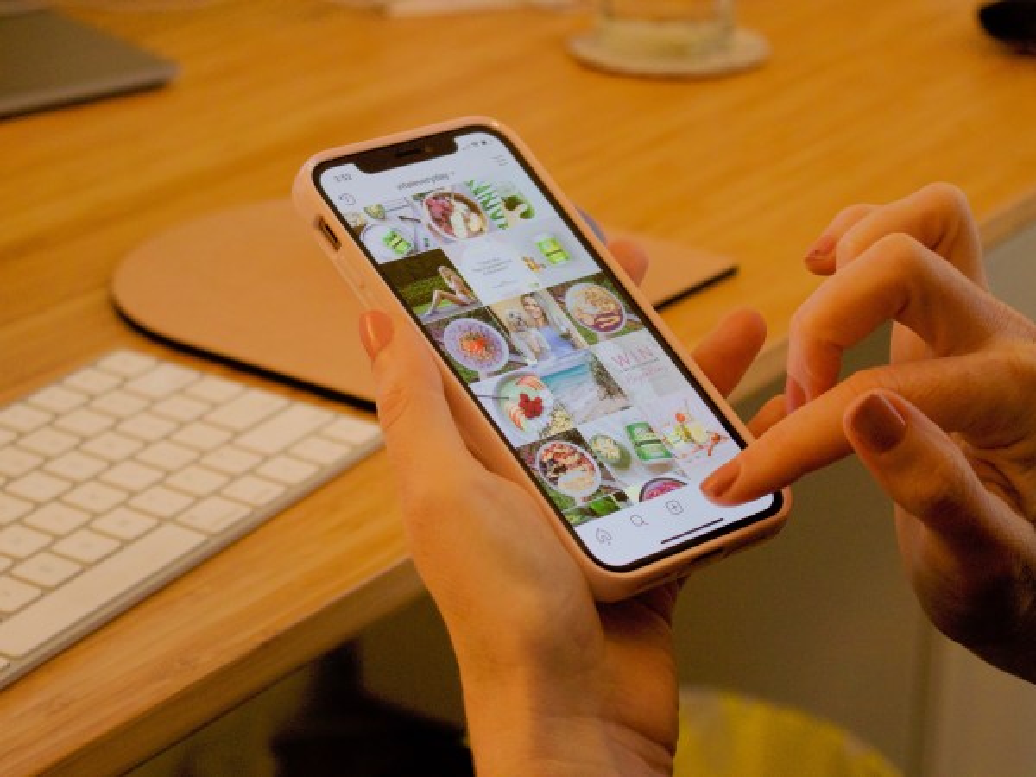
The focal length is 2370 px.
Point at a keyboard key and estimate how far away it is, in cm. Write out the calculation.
Position in the image: (284, 429)
Edge pixels: (240, 446), (328, 413)
Apparent span = √((328 − 240)² + (446 − 413)²) = 94 px
True span ≈ 2.8 cm
Depth = focal length × true span ÷ apparent span = 2370 × 2.8 ÷ 94 = 70.6 cm
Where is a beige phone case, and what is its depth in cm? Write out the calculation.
Position in the image: (472, 411)
Edge pixels: (330, 149), (696, 563)
Apparent span = √((696 − 330)² + (563 − 149)²) = 553 px
True span ≈ 14.6 cm
Depth = focal length × true span ÷ apparent span = 2370 × 14.6 ÷ 553 = 62.6 cm
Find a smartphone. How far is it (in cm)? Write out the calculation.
Position in the image: (539, 346)
Edge pixels: (370, 142), (715, 556)
Apparent span = √((715 − 370)² + (556 − 142)²) = 539 px
True span ≈ 14.8 cm
Depth = focal length × true span ÷ apparent span = 2370 × 14.8 ÷ 539 = 65.1 cm
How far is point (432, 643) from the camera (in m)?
0.770
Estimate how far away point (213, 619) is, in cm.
61.9
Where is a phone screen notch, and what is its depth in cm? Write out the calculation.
Position in the image: (406, 154)
Edge pixels: (356, 164), (456, 142)
Apparent span = √((456 − 356)² + (164 − 142)²) = 102 px
True span ≈ 2.9 cm
Depth = focal length × true span ÷ apparent span = 2370 × 2.9 ÷ 102 = 67.4 cm
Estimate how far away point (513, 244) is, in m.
0.671
